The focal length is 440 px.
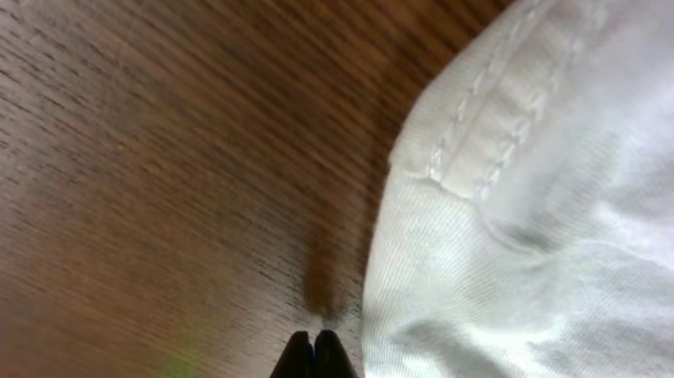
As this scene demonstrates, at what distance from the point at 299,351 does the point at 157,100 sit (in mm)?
50

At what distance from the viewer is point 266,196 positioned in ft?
0.249

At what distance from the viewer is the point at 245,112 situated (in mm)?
66

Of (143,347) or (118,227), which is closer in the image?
(118,227)

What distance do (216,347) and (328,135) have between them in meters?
0.071

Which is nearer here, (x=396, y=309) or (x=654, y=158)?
(x=654, y=158)

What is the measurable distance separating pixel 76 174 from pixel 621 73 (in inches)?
3.38

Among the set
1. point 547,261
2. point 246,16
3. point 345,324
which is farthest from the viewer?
point 345,324

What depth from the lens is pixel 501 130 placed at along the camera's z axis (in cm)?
6.4

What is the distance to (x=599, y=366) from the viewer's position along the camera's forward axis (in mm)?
94

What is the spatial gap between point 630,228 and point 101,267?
101 millimetres

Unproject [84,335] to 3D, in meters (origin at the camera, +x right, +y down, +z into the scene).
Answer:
(-0.068, 0.039, 0.113)

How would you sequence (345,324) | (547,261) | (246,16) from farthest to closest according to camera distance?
(345,324)
(547,261)
(246,16)

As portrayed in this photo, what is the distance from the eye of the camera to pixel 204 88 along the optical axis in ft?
0.209

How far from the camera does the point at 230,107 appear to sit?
0.065 metres

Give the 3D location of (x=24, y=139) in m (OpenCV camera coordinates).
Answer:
(-0.053, -0.008, 0.072)

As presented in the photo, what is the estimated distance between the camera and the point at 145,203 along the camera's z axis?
8.0 cm

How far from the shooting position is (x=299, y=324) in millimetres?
100

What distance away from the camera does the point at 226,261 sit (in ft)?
0.289

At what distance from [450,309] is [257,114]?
54 mm

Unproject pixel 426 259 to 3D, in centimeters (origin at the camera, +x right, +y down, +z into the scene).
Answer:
(1.6, 1.3, 8.0)

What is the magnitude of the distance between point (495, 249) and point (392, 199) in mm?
20

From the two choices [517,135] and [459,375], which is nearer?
[517,135]
